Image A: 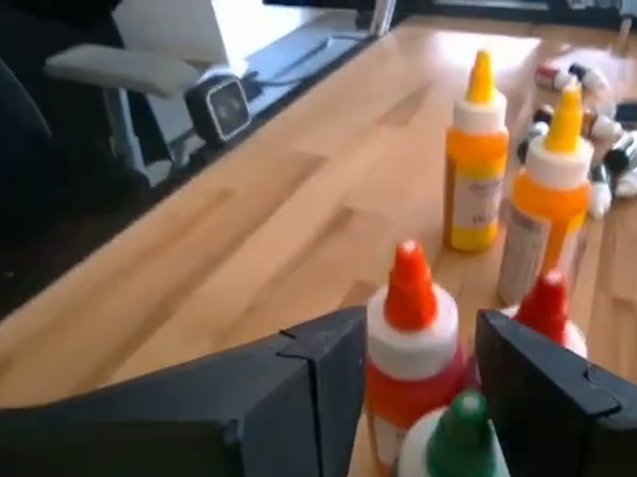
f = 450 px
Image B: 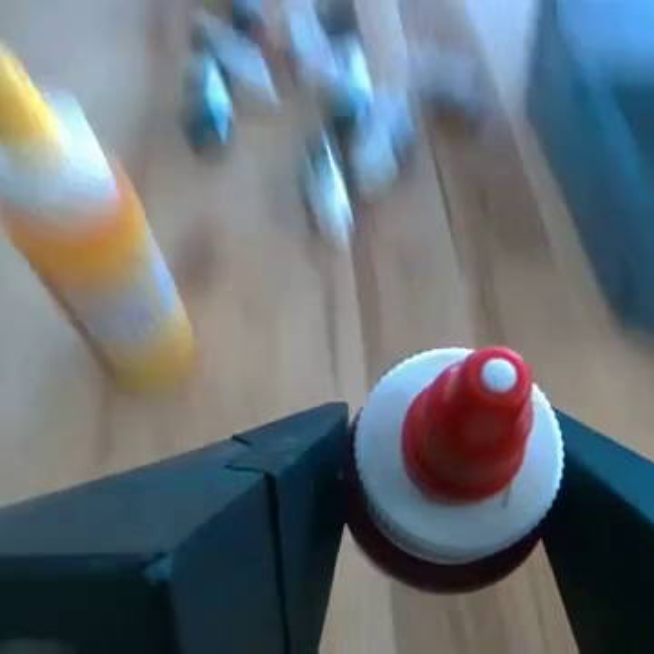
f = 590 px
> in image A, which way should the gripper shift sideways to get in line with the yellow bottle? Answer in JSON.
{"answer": "right"}
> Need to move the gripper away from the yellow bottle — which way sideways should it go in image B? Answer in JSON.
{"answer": "right"}
